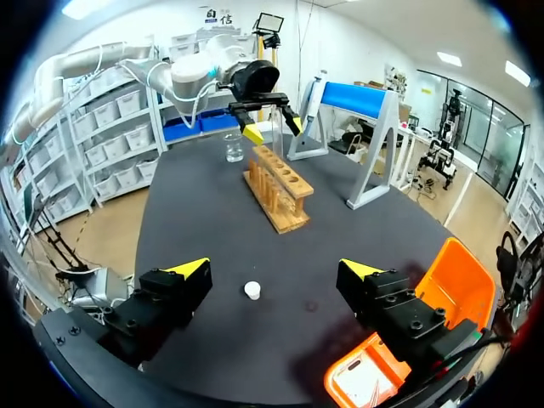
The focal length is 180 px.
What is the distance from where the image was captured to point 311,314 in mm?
209

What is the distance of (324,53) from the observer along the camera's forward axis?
2.179 m

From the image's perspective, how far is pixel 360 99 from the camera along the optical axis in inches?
13.02

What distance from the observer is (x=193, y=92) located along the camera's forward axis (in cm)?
36.2

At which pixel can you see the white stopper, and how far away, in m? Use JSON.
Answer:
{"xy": [252, 290], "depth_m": 0.220}

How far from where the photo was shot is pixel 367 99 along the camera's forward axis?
0.315 m

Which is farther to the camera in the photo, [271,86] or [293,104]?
[293,104]

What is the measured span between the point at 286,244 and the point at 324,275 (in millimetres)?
90

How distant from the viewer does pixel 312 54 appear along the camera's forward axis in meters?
2.148

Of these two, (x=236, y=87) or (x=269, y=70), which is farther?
(x=236, y=87)

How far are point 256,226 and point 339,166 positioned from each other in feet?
1.196

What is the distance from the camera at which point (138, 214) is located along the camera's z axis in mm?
1468

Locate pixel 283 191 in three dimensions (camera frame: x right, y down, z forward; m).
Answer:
(0.019, -0.016, 0.422)

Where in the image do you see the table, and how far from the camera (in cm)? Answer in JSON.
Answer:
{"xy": [203, 222], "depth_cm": 36.3}

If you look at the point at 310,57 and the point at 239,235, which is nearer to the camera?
the point at 239,235

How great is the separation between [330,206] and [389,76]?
15.136 ft

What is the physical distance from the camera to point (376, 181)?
486 millimetres

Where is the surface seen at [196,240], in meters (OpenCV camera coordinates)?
(-0.154, 0.084, 0.321)

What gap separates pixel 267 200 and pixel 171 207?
25.0 centimetres
